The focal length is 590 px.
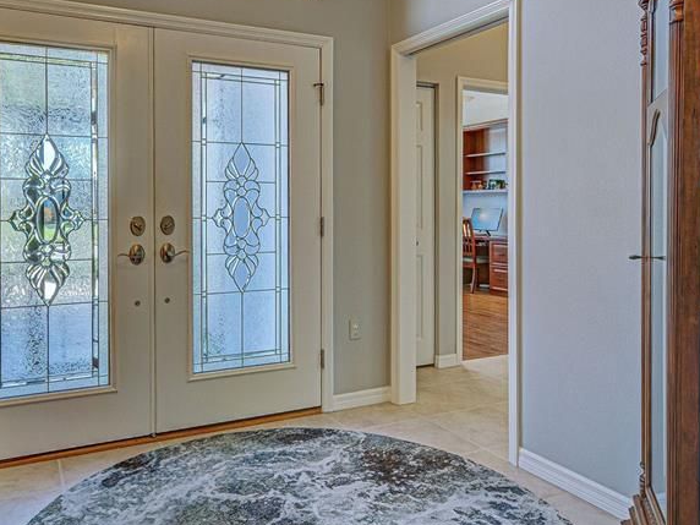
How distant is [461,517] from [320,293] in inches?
55.5

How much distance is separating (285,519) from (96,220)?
157 cm

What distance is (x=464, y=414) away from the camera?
354 centimetres

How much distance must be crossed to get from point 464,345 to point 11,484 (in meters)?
3.71

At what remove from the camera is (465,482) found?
105 inches

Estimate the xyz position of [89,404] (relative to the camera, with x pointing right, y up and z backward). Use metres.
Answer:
(-1.25, -0.67, -2.76)

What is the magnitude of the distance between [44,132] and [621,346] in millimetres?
2597

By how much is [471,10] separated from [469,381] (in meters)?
2.45

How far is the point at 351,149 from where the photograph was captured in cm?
342

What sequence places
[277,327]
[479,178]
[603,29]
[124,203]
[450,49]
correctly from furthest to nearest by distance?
[479,178] > [450,49] > [277,327] > [124,203] > [603,29]

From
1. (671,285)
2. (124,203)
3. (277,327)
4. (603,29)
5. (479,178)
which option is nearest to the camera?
(671,285)

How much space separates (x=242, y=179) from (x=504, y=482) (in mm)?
1883

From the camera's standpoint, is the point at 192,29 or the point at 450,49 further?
the point at 450,49

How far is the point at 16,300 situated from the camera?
2570mm

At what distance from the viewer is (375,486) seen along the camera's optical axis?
2.57 m

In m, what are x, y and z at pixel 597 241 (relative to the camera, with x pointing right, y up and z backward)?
(0.96, 0.10, -2.44)

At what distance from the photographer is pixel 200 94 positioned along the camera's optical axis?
2921 millimetres

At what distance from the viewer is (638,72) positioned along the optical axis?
7.21 ft

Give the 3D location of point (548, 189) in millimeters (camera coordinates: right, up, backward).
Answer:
(841, 328, -2619)

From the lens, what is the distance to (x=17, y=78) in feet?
8.07

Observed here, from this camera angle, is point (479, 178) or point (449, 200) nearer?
point (449, 200)

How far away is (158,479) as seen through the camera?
2.52 metres

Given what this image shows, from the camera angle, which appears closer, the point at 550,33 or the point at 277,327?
the point at 550,33
